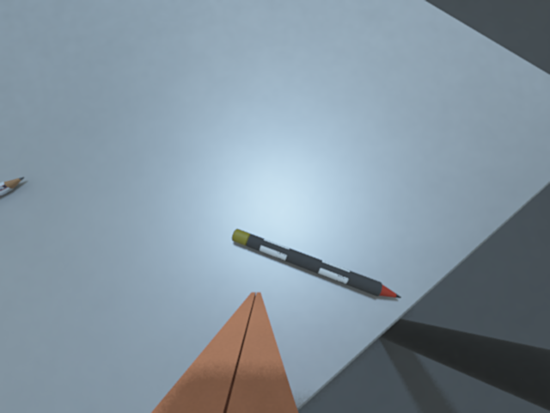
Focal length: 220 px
Seen from the camera, point (110, 106) lies at a depth of 266 mm.
The camera depth at the marker at (313, 264) is 181 mm.
Point (328, 312) appears at a camera distance of 179 mm.
The camera sees point (254, 21) at a depth of 323 mm.
From the marker at (313, 264) to point (328, 312) it is 41 mm.
